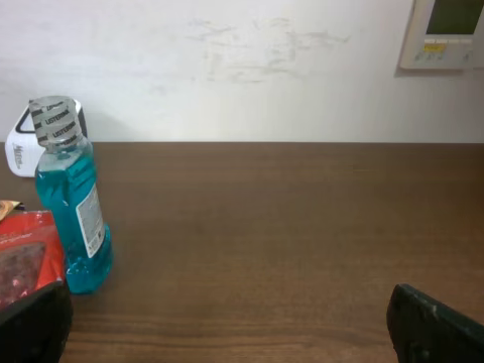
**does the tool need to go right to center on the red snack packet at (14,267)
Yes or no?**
No.

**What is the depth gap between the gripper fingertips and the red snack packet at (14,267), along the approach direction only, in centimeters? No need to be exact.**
15

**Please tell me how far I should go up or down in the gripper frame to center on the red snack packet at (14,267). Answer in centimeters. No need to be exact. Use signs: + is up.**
-12

